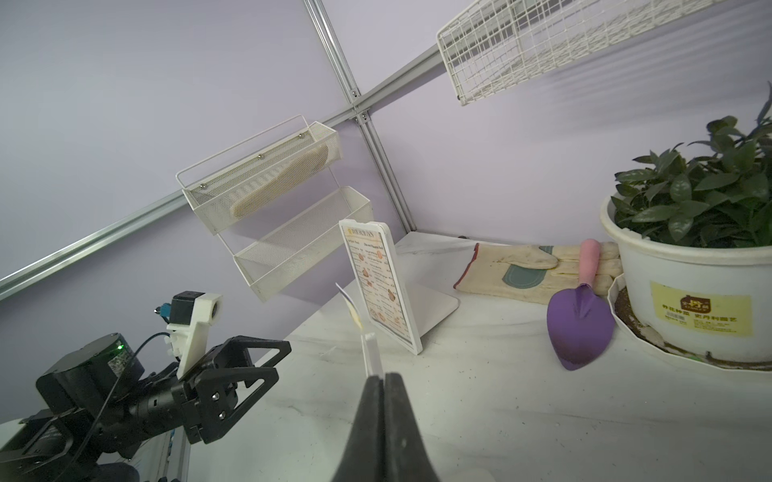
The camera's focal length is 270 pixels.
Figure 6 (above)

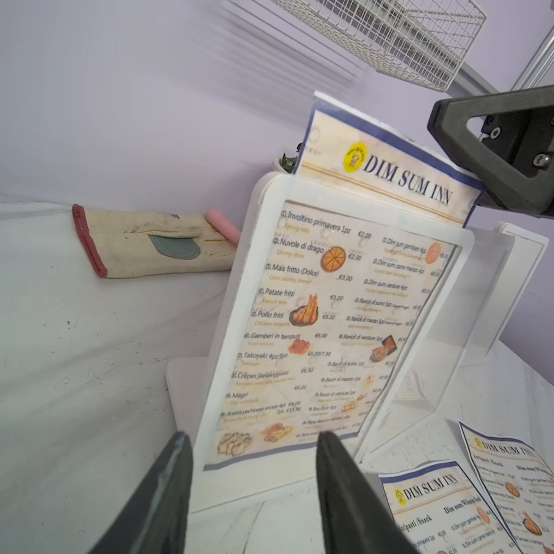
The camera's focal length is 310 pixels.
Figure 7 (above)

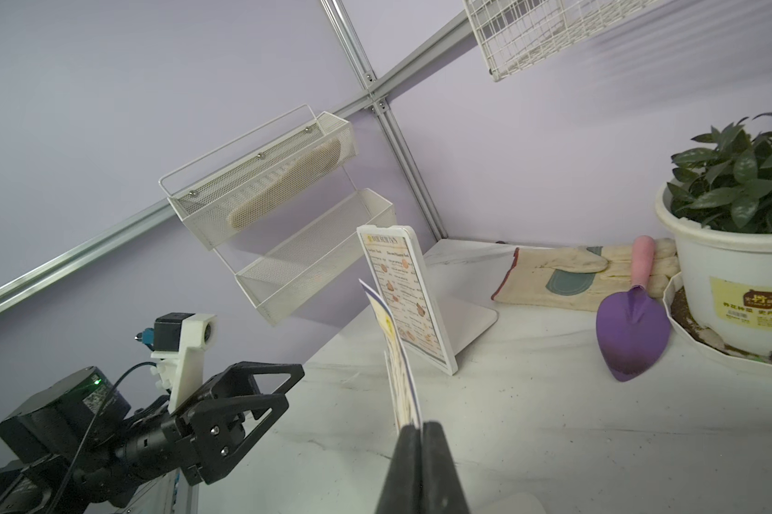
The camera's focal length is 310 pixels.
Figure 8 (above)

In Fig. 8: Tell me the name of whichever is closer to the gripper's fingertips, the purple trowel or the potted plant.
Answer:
potted plant
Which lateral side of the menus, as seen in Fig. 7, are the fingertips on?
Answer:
left
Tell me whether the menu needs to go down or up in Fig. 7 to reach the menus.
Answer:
up
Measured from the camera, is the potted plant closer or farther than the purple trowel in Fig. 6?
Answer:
closer
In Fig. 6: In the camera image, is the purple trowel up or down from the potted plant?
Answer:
down
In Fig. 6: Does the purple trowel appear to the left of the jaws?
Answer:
nope
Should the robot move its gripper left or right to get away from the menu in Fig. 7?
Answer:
left
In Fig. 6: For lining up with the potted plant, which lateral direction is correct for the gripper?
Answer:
right
